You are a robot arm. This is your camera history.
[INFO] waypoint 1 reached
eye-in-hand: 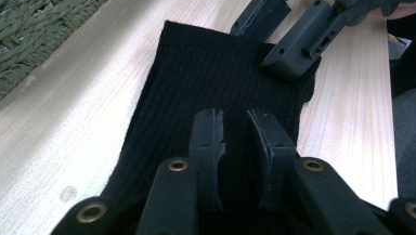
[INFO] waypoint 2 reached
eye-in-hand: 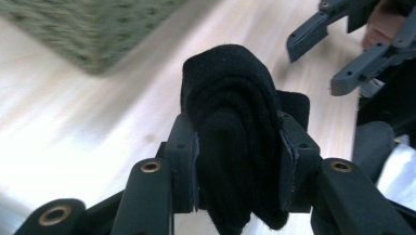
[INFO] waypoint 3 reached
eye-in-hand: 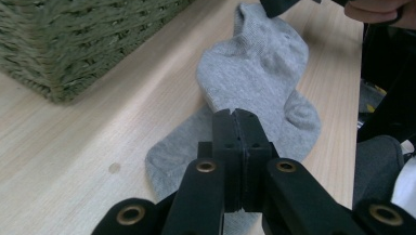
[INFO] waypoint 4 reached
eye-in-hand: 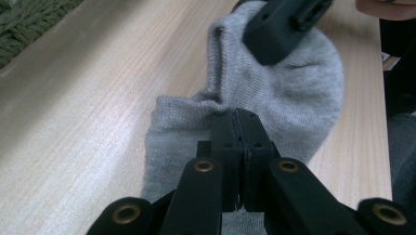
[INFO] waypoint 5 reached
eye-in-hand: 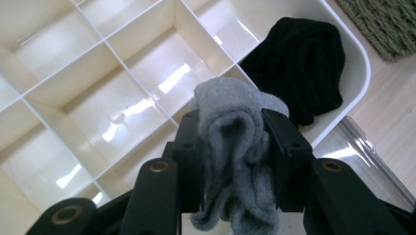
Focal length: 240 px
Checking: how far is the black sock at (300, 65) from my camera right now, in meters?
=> 0.142
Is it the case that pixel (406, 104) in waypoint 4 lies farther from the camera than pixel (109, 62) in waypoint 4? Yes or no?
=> yes
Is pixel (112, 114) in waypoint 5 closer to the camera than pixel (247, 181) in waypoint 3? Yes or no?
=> no
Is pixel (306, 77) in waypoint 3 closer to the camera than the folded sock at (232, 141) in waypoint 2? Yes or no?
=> no
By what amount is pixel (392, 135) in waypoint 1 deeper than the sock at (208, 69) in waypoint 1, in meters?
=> 0.033
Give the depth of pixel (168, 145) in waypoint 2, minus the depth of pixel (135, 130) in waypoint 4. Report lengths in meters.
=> -0.028
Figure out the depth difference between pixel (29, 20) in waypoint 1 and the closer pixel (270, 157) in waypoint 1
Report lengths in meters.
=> 0.032
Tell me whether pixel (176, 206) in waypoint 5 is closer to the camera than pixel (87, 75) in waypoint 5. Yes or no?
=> yes
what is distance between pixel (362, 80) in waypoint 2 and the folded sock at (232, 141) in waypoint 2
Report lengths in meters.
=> 0.134
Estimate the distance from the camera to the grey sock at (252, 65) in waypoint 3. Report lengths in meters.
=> 0.149
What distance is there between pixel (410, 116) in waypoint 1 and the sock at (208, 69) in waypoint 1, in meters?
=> 0.210
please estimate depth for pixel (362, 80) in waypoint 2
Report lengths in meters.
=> 0.161
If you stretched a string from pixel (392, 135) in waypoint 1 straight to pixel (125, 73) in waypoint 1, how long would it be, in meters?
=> 0.166
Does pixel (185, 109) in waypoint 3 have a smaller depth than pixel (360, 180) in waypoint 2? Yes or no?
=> no
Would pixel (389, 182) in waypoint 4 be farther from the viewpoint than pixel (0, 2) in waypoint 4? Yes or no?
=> yes
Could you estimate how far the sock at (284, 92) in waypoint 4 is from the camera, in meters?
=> 0.096
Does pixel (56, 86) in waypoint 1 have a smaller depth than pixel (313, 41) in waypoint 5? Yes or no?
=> yes
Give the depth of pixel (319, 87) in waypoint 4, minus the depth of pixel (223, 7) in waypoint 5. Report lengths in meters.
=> -0.122
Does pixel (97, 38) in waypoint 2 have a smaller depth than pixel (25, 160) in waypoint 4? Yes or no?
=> no
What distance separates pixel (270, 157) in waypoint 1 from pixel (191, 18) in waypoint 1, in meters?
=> 0.119
